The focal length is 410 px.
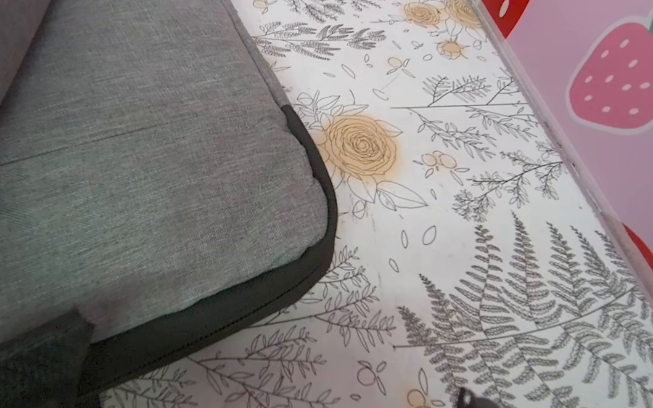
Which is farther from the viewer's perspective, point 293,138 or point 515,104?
point 515,104

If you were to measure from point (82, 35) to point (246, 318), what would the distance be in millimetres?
138

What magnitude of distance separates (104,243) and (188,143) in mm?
50

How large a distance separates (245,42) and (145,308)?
5.57 inches

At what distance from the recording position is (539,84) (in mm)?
369

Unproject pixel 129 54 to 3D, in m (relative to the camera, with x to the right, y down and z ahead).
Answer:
(-0.089, -0.063, 0.173)

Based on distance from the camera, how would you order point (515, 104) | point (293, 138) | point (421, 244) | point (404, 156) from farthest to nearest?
point (515, 104), point (404, 156), point (421, 244), point (293, 138)

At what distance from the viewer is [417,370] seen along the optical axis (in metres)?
0.17

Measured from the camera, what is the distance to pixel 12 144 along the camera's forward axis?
132 mm

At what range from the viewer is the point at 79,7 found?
0.18 metres

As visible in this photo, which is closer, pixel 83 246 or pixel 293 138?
pixel 83 246

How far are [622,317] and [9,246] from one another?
25.6cm

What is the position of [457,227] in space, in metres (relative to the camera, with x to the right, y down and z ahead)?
(0.062, 0.010, 0.220)

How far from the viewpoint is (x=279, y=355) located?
161 mm

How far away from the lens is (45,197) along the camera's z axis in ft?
0.42

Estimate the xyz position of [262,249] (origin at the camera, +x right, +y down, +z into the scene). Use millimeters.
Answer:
(-25, 16, 152)

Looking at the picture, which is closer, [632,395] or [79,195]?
[79,195]

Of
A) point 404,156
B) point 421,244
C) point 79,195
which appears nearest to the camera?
point 79,195

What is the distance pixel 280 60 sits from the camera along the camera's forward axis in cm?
25.8

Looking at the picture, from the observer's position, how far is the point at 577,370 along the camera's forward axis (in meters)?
0.20

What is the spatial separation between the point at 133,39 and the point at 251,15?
0.12 meters

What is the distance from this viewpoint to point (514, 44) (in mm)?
393

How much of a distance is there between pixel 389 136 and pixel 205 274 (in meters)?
0.14
